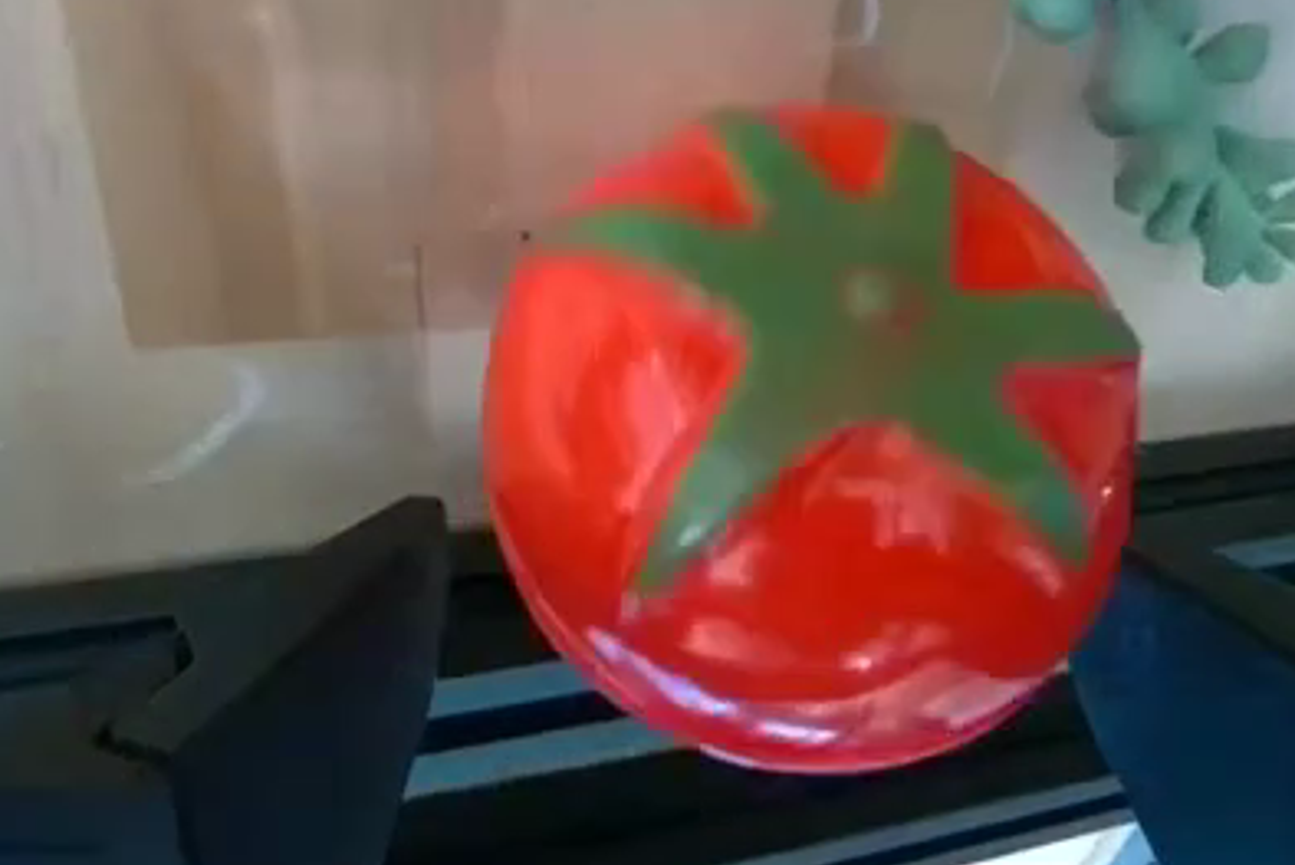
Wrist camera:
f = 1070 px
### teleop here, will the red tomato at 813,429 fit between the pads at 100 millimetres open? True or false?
True

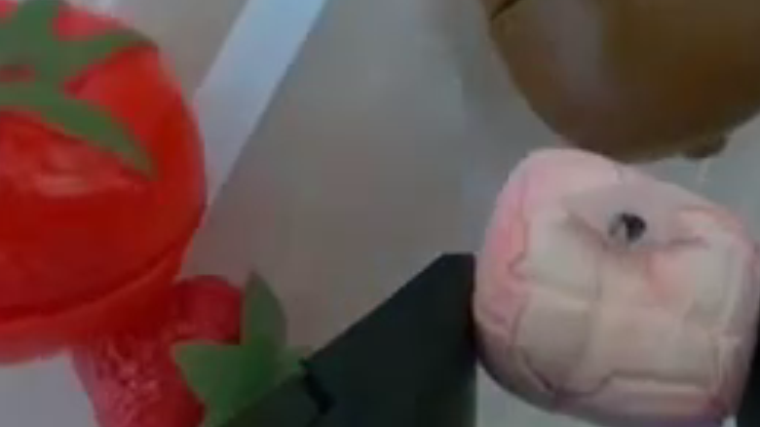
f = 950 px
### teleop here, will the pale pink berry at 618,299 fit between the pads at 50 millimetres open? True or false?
True

